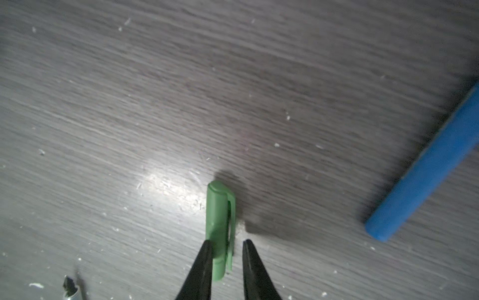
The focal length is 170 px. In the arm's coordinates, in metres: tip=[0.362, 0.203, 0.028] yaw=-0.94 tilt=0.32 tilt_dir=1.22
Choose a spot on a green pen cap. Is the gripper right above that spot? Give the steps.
Green pen cap: pixel (219, 215)
Going straight down, the gripper lands at: (227, 244)
Offset right in the picture: about -0.005 m
Offset up in the picture: about 0.017 m
Picture right, in the arm's axes = (cos(yaw), sin(yaw)) = (cos(-0.94), sin(-0.94)) = (0.590, -0.808)
Picture up, in the arm's axes = (-sin(yaw), cos(yaw)) = (0.808, 0.590)
Move = offset right * picture right + offset up * picture up = -0.005 * (0.590, -0.808) + 0.017 * (0.808, 0.590) = (0.011, 0.014) m
New position = tip + move = (0.362, 0.203) + (0.011, 0.014) = (0.373, 0.217) m
Distance to move = sqrt(0.011^2 + 0.014^2) = 0.018 m
Lined up (within 0.02 m)? 0.018 < 0.02, so yes
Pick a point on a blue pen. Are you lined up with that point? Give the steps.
Blue pen: pixel (427, 166)
Going straight down, the gripper lands at: (227, 244)
Offset right in the picture: about 0.091 m
Offset up in the picture: about 0.046 m
Picture right, in the arm's axes = (cos(yaw), sin(yaw)) = (cos(-0.94), sin(-0.94)) = (0.590, -0.808)
Picture up, in the arm's axes = (-sin(yaw), cos(yaw)) = (0.808, 0.590)
Move = offset right * picture right + offset up * picture up = 0.091 * (0.590, -0.808) + 0.046 * (0.808, 0.590) = (0.091, -0.046) m
New position = tip + move = (0.362, 0.203) + (0.091, -0.046) = (0.453, 0.157) m
Distance to move = sqrt(0.091^2 + (-0.046)^2) = 0.102 m
Lined up (within 0.02 m)? 0.102 >= 0.02, so no
